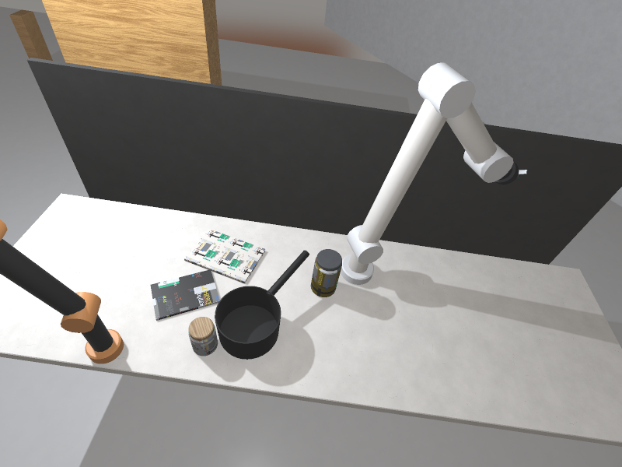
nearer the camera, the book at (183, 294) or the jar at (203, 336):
The jar
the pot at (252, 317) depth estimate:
1026 millimeters
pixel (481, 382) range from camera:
966 millimeters
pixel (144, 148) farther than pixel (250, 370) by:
344 millimeters
